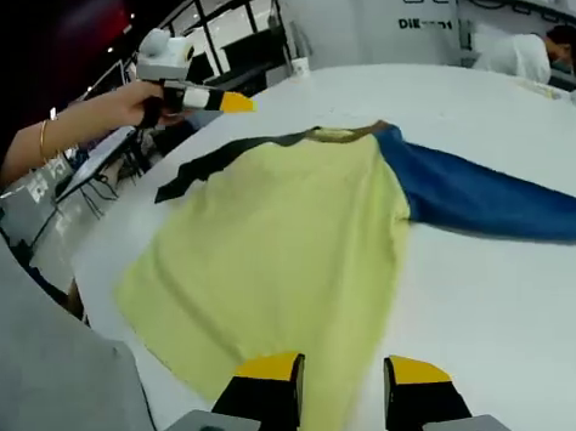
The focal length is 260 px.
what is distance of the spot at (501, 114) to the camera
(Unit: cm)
34.2 cm.

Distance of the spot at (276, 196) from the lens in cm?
32.4 cm.

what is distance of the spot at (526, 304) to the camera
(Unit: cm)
12.5 cm.

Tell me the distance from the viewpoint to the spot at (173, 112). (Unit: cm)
31.3 cm.

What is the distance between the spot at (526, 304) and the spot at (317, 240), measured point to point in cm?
19.8 cm.

